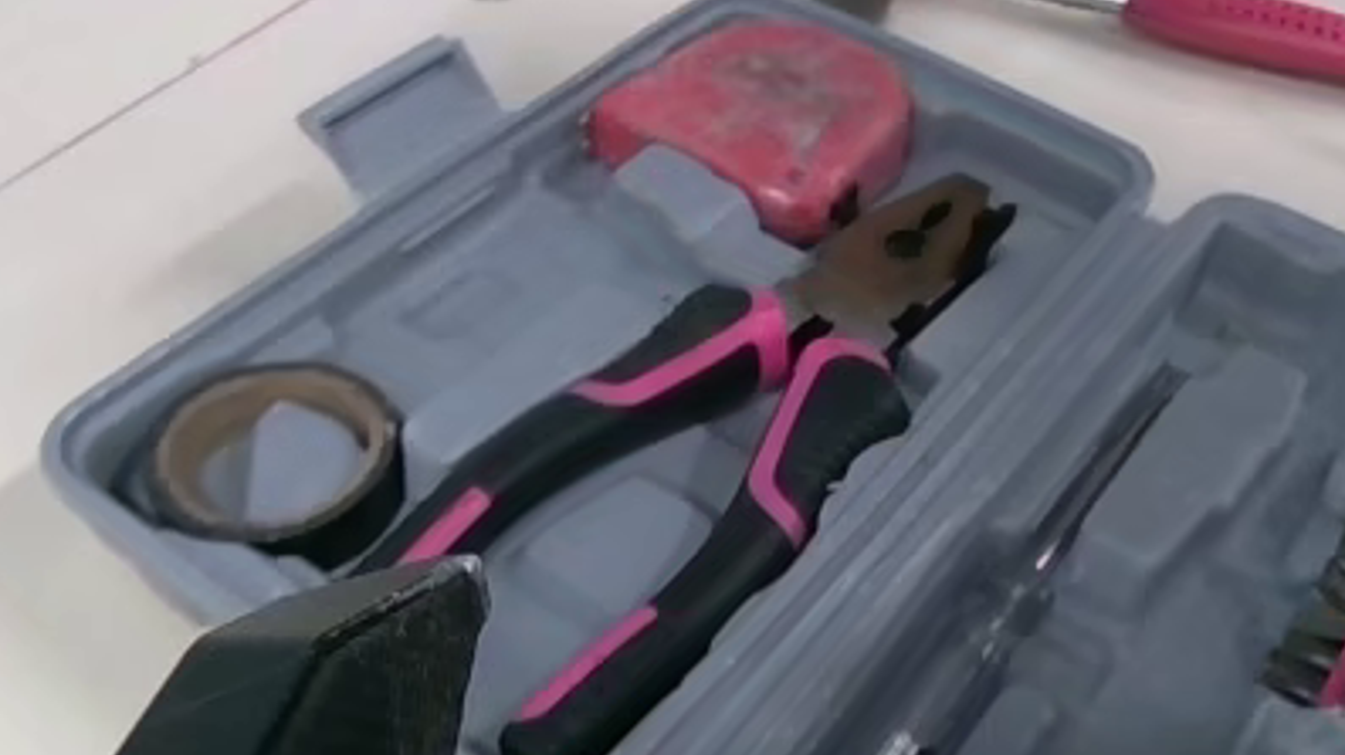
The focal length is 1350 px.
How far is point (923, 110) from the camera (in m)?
0.30
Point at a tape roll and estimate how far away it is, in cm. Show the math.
Location: (221, 414)
Edge pixels: (162, 426), (402, 486)
Size in pixels = sqrt((402 - 162)^2 + (486 - 426)^2) = 247 px
Actual size ≈ 4.4 cm
Distance from the camera = focal length * actual size / size in pixels = 1350 * 4.4 / 247 = 24.0 cm
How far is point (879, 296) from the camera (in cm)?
26.0
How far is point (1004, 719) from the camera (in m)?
0.21
